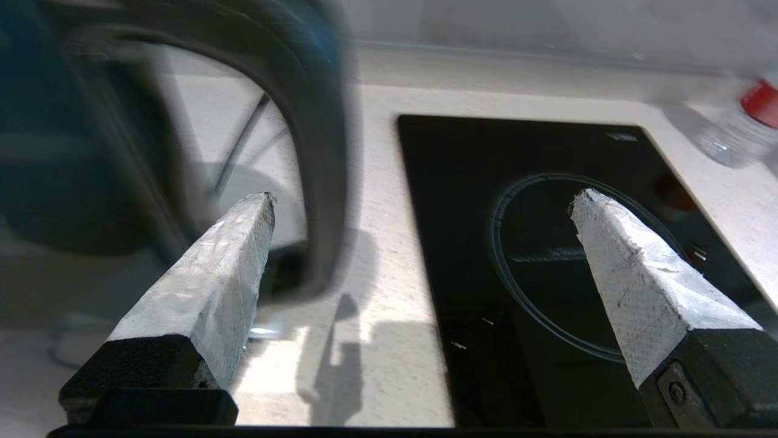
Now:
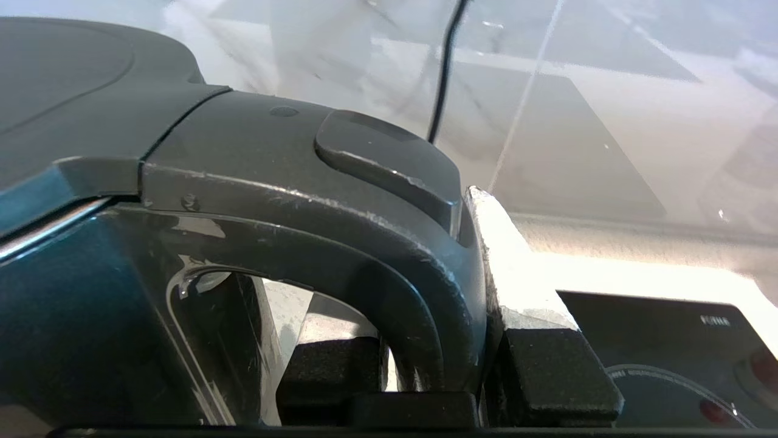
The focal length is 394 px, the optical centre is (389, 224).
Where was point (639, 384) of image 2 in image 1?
[555, 188]
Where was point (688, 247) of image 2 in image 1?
[606, 78]
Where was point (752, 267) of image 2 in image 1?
[661, 98]
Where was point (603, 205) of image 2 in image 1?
[527, 32]
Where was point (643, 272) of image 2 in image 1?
[565, 103]
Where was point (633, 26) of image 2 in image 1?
out of view
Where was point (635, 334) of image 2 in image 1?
[554, 151]
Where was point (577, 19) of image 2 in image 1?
out of view
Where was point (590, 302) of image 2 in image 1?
[514, 127]
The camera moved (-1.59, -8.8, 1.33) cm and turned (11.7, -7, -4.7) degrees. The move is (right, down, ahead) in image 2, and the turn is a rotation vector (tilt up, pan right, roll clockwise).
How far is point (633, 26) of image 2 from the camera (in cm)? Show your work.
Same point in image 1: out of view, so can't triangulate
Depth by eye ≈ 30.9 cm
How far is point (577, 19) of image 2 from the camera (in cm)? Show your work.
Same point in image 1: out of view, so can't triangulate
Depth by eye ≈ 30.6 cm
